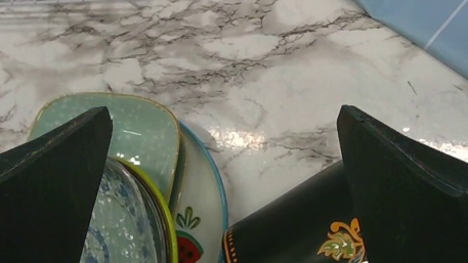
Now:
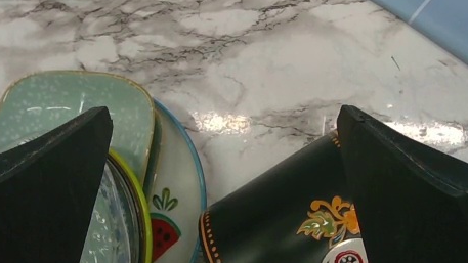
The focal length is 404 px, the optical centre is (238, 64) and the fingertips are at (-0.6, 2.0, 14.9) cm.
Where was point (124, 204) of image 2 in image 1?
[152, 221]
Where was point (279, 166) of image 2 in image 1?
[298, 187]
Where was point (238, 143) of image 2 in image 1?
[258, 164]
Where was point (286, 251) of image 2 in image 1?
out of view
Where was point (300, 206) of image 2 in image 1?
[320, 227]
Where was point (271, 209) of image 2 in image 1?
[292, 229]
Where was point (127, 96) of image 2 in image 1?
[153, 118]
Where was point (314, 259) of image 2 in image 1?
out of view
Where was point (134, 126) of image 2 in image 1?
[160, 146]
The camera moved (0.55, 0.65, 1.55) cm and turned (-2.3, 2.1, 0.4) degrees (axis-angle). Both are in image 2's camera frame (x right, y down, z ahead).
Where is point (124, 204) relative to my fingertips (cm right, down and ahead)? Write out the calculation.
Match in image 1: (152, 221)
Lens distortion: small
Without the rotation = (152, 221) rotated by (2.3, -2.1, -0.4) degrees = (139, 204)
Parallax in x = 139 − 124 = 15 px
Pixels from centre = 139 − 238 = -99 px
Depth = (focal length × move right − pixels from centre × move ahead) / parallax = (404 × 0.55 − (-99) × 1.55) / 15 = (222.2 − (-153.45)) / 15 = 375.65 / 15 = 25.0 cm
Right of the camera = (x − centre x) × depth / focal length = (124 − 238) × 25.0 / 404 = -7.1 cm
Down from the camera = (y − centre y) × depth / focal length = (204 − 64) × 25.0 / 404 = 8.7 cm
Offset = (right, down, depth) − fingertips = (-7.1, 8.7, 25.0) − (-0.6, 2.0, 14.9) = (-6.5, 6.7, 10.1) cm
Between the fingers? no
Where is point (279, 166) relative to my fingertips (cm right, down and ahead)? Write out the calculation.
Match in image 1: (298, 187)
Lens distortion: small
Without the rotation = (298, 187) rotated by (2.3, -2.1, -0.4) degrees = (283, 169)
Parallax in x = 283 − 279 = 4 px, too small to triangulate
Estimated depth ≈ 26.5 cm
Right of the camera = (x − centre x) × depth / focal length = (279 − 238) × 26.5 / 404 = 2.7 cm
Down from the camera = (y − centre y) × depth / focal length = (166 − 64) × 26.5 / 404 = 6.7 cm
Offset = (right, down, depth) − fingertips = (2.7, 6.7, 26.5) − (-0.6, 2.0, 14.9) = (3.3, 4.7, 11.6) cm
Between the fingers? no
